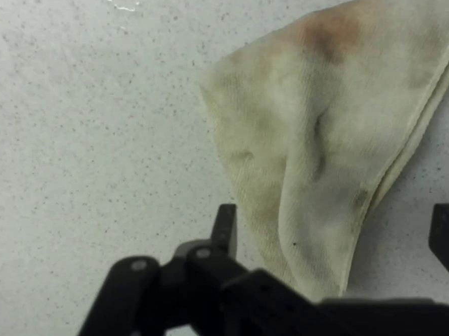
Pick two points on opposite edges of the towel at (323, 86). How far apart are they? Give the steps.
Real size ≈ 13.3 cm
Edge pixels: (250, 43), (418, 143)
Size in pixels = √((418 - 250)² + (143 - 43)²) = 196 px
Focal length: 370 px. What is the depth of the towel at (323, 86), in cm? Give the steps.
Distance = focal length · real size / size in pixels = 370 · 13.3 / 196 = 25.1 cm
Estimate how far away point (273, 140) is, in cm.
26.4
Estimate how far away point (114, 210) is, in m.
0.303
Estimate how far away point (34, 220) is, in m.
0.316
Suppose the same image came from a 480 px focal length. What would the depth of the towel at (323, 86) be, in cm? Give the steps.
Distance = focal length · real size / size in pixels = 480 · 13.3 / 196 = 32.6 cm
